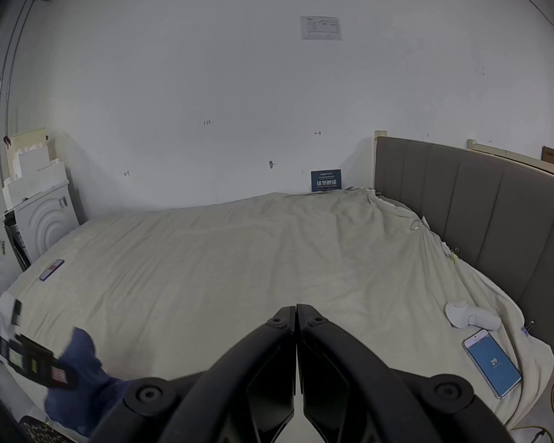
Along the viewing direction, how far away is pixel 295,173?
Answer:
About 118.2 cm
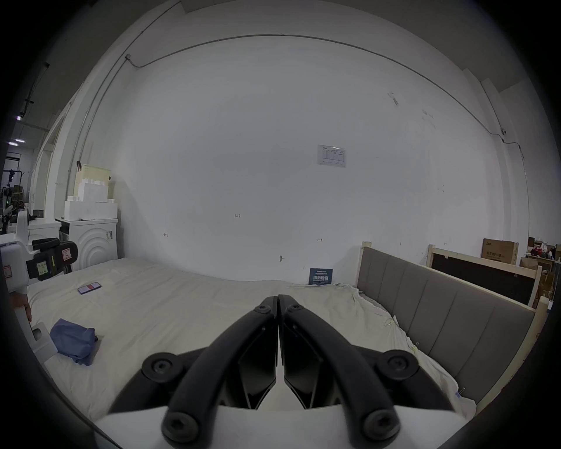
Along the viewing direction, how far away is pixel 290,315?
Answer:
About 7.7 cm
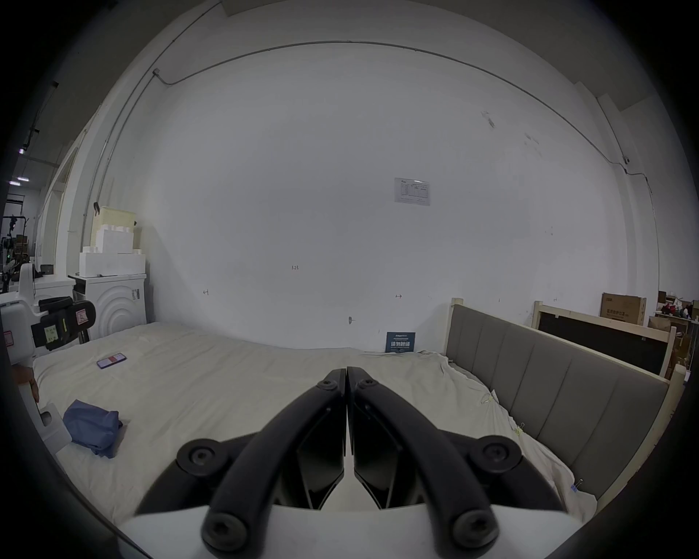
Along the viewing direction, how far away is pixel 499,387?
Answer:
About 55.3 cm
